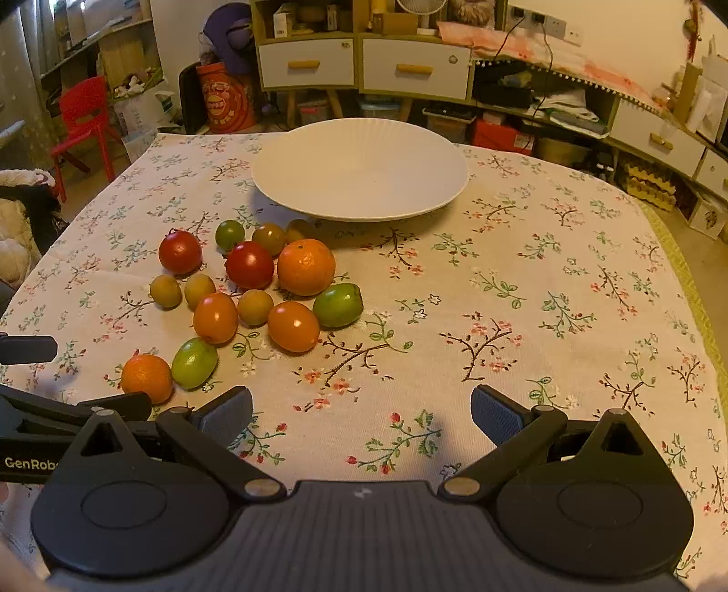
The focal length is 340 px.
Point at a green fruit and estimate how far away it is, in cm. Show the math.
Pixel: (337, 307)
Edge pixels: (313, 311), (362, 301)
Size in the image = √((362 - 313)² + (311 - 301)²) = 50 px
Real size ≈ 3.2 cm
Distance = focal length × real size / size in the image = 340 × 3.2 / 50 = 21.8 cm
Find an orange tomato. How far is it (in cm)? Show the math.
Pixel: (294, 329)
Edge pixels: (271, 309), (315, 344)
Size in the image = √((315 - 271)² + (344 - 309)²) = 56 px
Real size ≈ 3.6 cm
Distance = focal length × real size / size in the image = 340 × 3.6 / 56 = 21.9 cm
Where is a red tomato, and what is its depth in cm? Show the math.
Pixel: (249, 266)
Edge pixels: (235, 284), (265, 249)
Size in the image = √((265 - 235)² + (284 - 249)²) = 46 px
Real size ≈ 3.4 cm
Distance = focal length × real size / size in the image = 340 × 3.4 / 46 = 25.1 cm
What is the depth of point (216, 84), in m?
1.08
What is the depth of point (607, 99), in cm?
76.2
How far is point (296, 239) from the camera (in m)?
0.27
